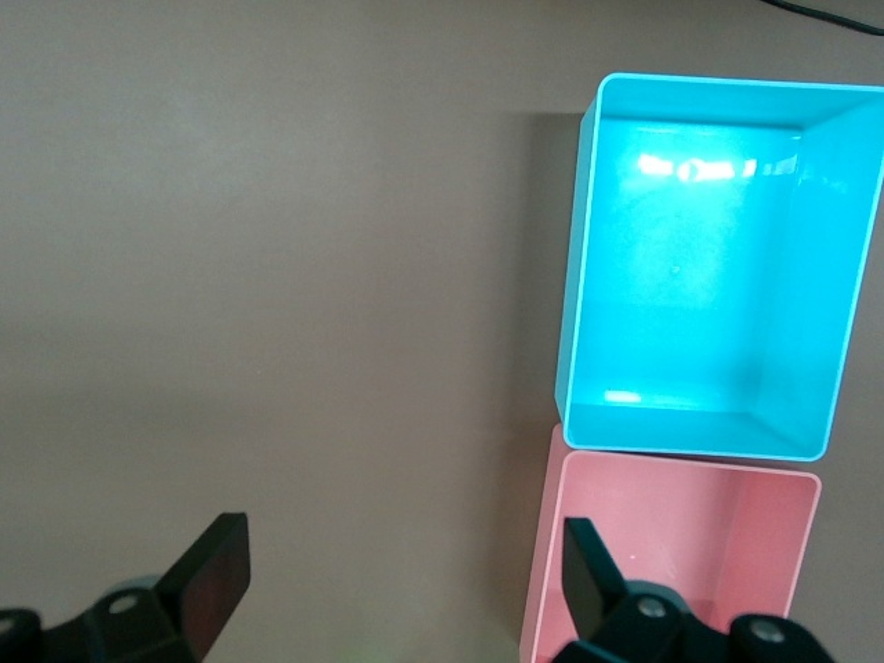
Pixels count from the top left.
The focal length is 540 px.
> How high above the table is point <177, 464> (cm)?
0.0 cm
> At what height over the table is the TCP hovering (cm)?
40.9 cm
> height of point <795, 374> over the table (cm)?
5.3 cm
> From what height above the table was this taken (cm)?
55.8 cm
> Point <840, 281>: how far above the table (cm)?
8.2 cm
